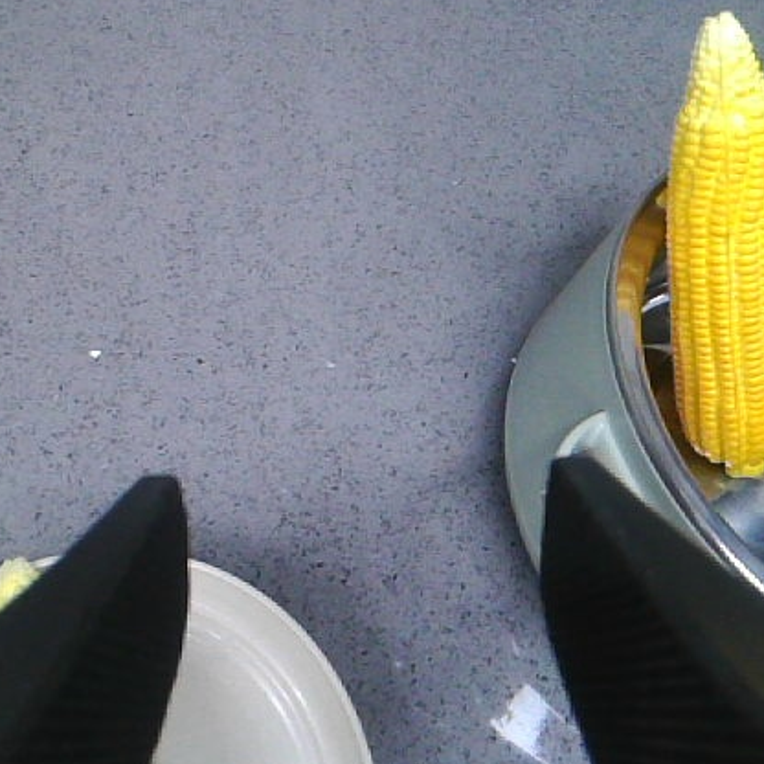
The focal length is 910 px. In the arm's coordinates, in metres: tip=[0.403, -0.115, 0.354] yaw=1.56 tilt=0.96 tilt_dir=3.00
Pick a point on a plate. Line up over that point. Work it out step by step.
Plate: pixel (261, 704)
Going straight down, the gripper lands at: (212, 755)
Error right in the picture ~ 0.017 m
Error up in the picture ~ 0.017 m
Picture right, in the arm's axes = (cos(yaw), sin(yaw)) = (cos(1.56), sin(1.56)) = (0.011, 1.000)
Picture up, in the arm's axes = (-sin(yaw), cos(yaw)) = (-1.000, 0.011)
Move = error right * picture right + error up * picture up = 0.017 * (0.011, 1.000) + 0.017 * (-1.000, 0.011) = (-0.017, 0.017) m
Target = tip + move = (0.403, -0.115) + (-0.017, 0.017) = (0.386, -0.098) m
Length of the move = sqrt((-0.017)**2 + 0.017**2) = 0.024 m
Lined up to begin with (within 0.02 m)? 0.024 >= 0.02, so no
